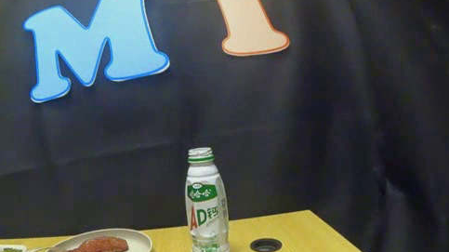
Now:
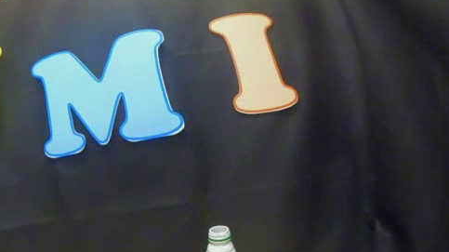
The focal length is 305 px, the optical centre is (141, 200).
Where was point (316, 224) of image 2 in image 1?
[320, 177]
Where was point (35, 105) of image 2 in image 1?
[25, 55]
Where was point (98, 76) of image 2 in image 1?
[85, 24]
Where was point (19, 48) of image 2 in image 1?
[14, 7]
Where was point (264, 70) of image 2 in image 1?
[252, 17]
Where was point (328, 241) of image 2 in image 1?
[334, 198]
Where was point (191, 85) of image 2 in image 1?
[178, 30]
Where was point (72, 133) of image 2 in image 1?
[58, 77]
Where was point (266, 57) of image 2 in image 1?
[254, 5]
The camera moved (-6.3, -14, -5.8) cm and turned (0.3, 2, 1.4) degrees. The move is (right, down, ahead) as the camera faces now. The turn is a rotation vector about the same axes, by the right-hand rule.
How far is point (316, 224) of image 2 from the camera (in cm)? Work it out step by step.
In image 1: (320, 177)
Lens distortion: too large to triangulate
Depth ≈ 70.3 cm
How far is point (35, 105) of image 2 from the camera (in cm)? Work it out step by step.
In image 1: (25, 55)
Lens distortion: too large to triangulate
Depth ≈ 70.3 cm
